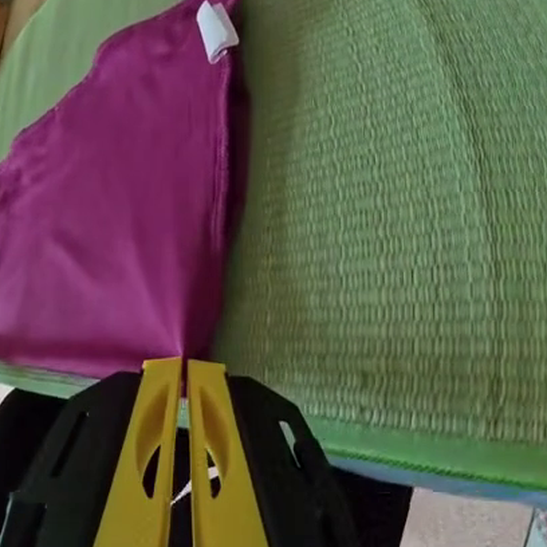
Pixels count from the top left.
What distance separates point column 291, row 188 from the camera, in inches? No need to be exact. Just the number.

10

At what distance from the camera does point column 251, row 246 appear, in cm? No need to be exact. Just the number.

27

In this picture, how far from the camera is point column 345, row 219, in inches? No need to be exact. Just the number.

9

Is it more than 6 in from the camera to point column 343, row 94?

yes

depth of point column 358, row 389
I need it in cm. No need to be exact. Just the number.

21

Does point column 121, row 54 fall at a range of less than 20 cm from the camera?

no

